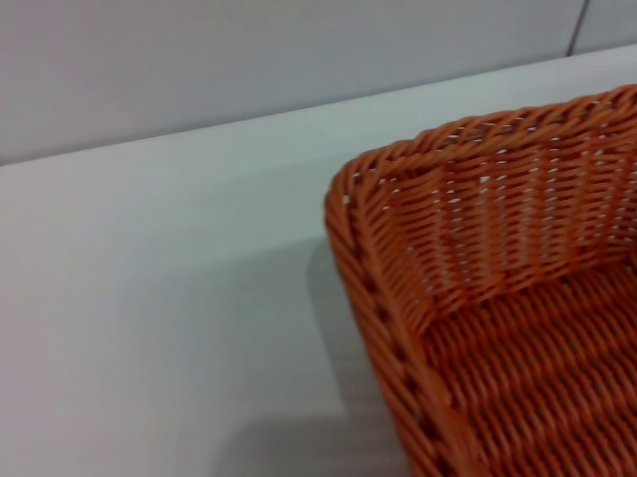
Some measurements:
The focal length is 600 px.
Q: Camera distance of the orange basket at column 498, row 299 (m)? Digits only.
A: 0.31
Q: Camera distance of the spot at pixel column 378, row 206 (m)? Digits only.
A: 0.25
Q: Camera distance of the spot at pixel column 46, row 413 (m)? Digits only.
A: 0.28
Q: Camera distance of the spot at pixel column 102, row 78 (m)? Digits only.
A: 0.36
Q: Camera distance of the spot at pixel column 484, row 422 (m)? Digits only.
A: 0.27
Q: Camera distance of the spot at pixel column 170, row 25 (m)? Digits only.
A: 0.35
